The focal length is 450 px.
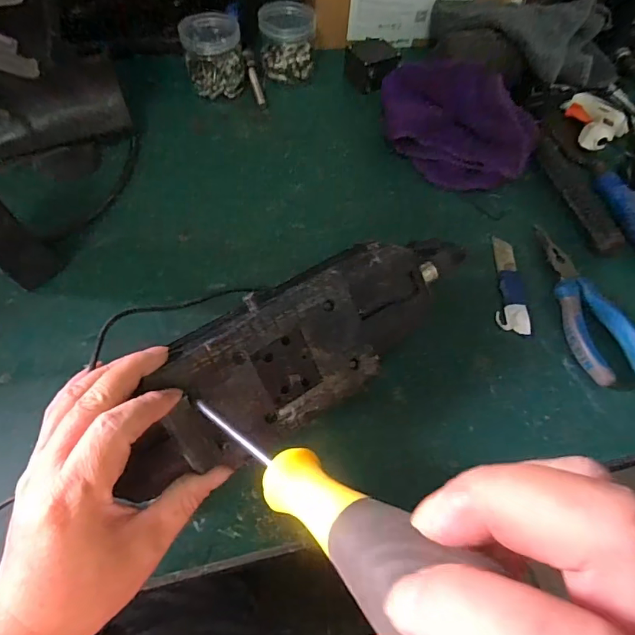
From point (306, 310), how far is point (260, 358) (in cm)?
4.1

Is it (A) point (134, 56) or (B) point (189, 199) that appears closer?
(B) point (189, 199)

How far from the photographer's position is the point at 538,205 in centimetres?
43.2

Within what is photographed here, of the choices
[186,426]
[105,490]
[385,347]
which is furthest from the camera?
[385,347]

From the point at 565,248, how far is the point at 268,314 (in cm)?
30.4

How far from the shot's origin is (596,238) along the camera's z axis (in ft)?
1.33

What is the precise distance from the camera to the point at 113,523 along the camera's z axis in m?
0.20

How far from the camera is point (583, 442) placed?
0.33 metres

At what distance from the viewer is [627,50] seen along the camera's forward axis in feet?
1.75

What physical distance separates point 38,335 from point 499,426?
0.36 meters

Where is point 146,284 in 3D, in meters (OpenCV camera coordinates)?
(-0.143, -0.028, 0.374)

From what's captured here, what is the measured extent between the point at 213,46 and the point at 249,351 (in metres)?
0.38

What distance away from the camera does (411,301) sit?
33.1cm

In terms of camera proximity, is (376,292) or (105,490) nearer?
(105,490)

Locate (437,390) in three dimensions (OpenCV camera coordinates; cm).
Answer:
(8.8, 5.4, 33.0)

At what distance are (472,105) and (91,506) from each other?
0.46 metres

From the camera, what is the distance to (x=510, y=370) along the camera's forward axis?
354mm

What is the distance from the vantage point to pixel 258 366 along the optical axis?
27.1cm

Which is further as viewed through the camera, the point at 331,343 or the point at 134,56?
the point at 134,56

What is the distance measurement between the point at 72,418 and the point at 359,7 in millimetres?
549

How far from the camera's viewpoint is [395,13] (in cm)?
53.9

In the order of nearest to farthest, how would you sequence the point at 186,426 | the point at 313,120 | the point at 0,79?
the point at 186,426 → the point at 0,79 → the point at 313,120

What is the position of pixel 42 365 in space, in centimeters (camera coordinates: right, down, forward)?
(-20.6, 3.6, 33.5)
